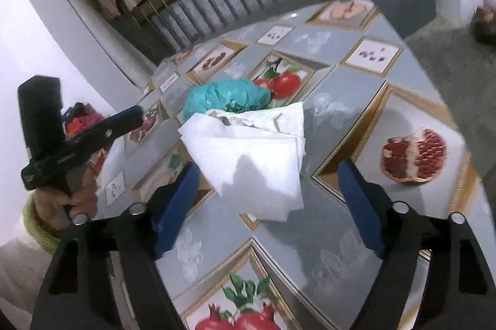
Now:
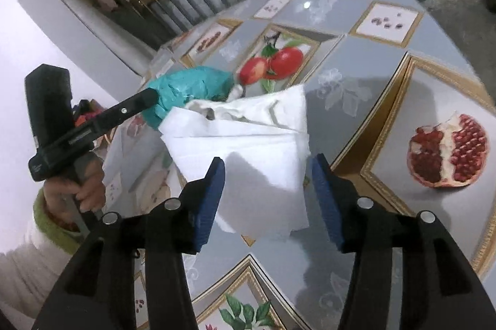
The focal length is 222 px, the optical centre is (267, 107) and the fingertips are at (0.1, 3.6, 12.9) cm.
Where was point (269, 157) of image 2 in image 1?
[273, 155]
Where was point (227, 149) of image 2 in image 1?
[240, 148]
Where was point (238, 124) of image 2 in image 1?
[249, 130]
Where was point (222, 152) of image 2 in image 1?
[236, 150]
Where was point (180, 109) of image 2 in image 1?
[201, 115]
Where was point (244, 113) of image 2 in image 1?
[253, 122]
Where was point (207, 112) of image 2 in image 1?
[222, 119]
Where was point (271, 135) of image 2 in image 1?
[275, 138]
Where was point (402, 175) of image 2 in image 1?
[375, 173]
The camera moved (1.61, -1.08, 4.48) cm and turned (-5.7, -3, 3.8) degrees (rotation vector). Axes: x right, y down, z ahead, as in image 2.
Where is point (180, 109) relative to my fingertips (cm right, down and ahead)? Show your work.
Match in image 1: (201, 115)
Lens distortion: too large to triangulate
Depth ~ 16.1 cm
Right of the camera ~ -6.7 cm
Down from the camera ~ 0.1 cm
Offset = (right, down, depth) - fingertips = (-6.7, 0.1, 16.1) - (0.1, 3.6, 12.9) = (-6.8, -3.5, 3.2) cm
Would the fingertips close on that exact spot? no
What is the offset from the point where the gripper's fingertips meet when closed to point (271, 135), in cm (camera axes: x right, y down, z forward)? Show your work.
Match in image 1: (275, 138)
Lens distortion: small
Without the rotation = (275, 138) rotated by (5.7, 3, -3.8) degrees = (288, 115)
Parallax in y = 115 - 135 = -20 px
Pixels from centre = 115 - 107 = 8 px
Depth = (focal length * move down - pixels from centre * move ahead) / parallax = (222 * (-1.08) - 8 * 4.48) / (-20) = (-239.76 - 35.84) / (-20) = -275.6 / (-20) = 13.8 cm
Right of the camera = (x - centre x) * depth / focal length = (271 - 267) * 13.8 / 222 = 0.2 cm
Down from the camera = (y - centre y) * depth / focal length = (135 - 107) * 13.8 / 222 = 1.7 cm
Offset = (right, down, depth) - fingertips = (0.2, 1.7, 13.8) - (0.1, 3.6, 12.9) = (0.1, -1.9, 0.9) cm
Would the fingertips close on that exact spot? maybe
